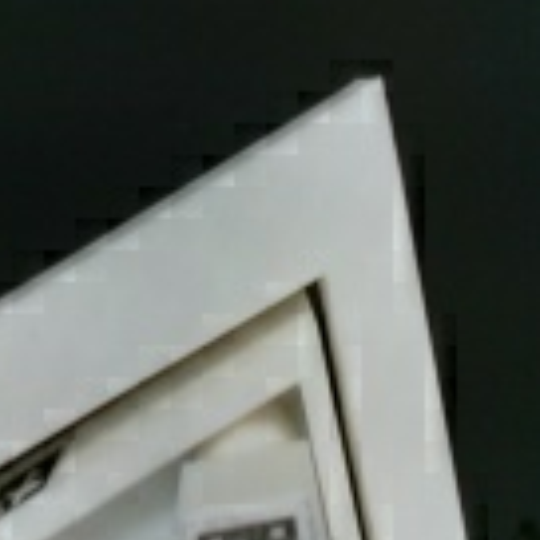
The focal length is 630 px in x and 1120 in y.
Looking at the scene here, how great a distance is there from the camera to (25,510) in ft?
0.459

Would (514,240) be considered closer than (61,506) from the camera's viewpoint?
No

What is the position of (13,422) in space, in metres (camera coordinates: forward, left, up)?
(0.141, 0.059, -0.020)

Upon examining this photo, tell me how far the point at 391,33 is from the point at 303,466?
71 mm

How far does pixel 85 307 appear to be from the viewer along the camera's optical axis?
13.9 centimetres

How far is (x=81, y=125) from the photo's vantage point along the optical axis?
16.5cm

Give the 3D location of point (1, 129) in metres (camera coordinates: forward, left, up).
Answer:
(0.163, 0.072, 0.021)

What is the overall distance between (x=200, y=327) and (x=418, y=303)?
4.9 cm

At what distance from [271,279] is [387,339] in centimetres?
2.7

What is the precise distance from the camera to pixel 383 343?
14.4cm

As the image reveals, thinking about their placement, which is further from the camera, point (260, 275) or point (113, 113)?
point (113, 113)

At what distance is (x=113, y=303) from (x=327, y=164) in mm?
51

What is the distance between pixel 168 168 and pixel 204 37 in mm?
22

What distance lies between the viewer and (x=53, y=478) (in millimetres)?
141

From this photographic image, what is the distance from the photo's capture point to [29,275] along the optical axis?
0.167 meters

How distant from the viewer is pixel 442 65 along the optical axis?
0.168 m

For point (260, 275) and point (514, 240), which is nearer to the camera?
point (260, 275)

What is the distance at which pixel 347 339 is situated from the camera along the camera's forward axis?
0.144 metres

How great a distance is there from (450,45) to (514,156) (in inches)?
0.93

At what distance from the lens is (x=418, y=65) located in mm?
168

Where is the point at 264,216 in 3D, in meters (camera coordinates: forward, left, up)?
(0.140, 0.001, 0.007)
